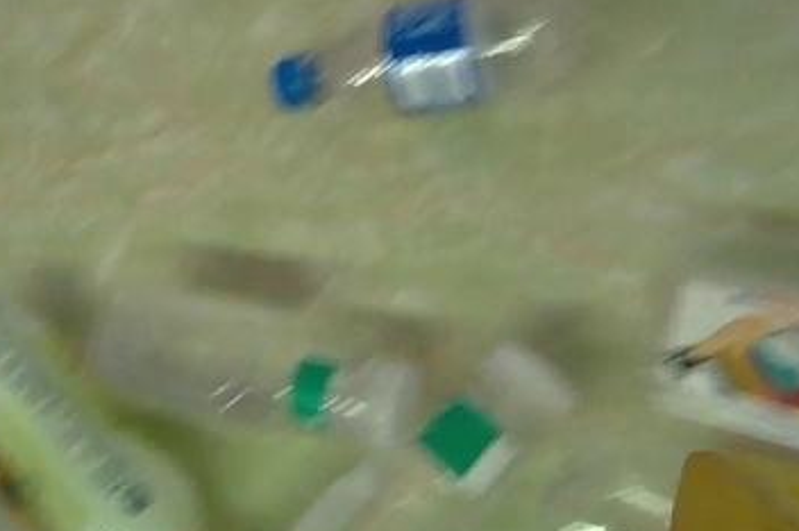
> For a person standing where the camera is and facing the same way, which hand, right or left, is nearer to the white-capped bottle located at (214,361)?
left
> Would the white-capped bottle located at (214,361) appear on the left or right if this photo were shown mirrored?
right
